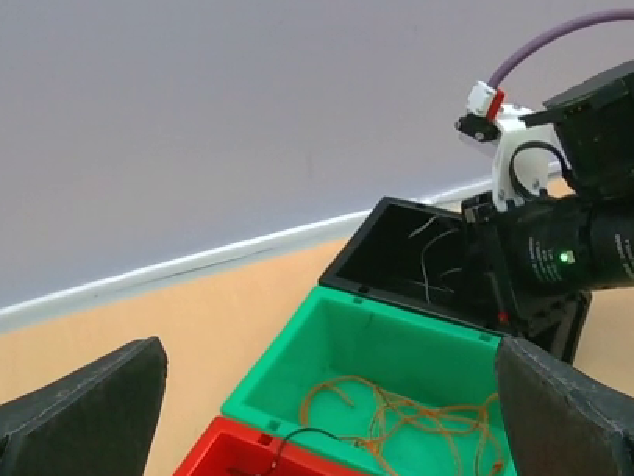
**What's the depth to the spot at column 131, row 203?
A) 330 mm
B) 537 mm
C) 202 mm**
B

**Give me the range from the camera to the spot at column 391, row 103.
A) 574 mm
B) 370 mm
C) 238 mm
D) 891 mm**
A

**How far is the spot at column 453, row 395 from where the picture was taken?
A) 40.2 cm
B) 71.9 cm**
A

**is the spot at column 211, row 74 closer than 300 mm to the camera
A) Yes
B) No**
B

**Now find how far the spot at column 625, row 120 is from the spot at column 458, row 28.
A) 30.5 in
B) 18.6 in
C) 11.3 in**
C

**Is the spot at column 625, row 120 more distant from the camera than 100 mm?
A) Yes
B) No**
A

